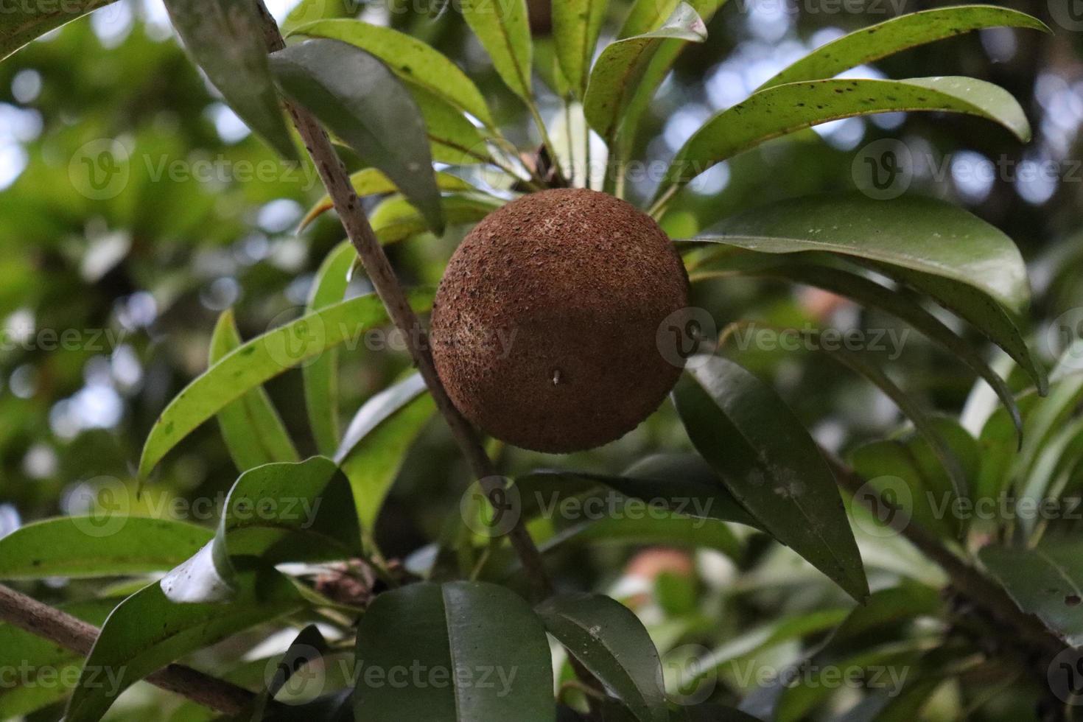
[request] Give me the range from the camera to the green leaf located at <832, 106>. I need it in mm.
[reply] 405 millimetres
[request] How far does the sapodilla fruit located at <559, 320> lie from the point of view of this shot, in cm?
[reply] 39.6 centimetres
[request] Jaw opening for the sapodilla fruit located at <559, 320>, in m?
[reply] 0.067 metres
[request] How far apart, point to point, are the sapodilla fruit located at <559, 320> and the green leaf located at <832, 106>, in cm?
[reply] 9.3 centimetres
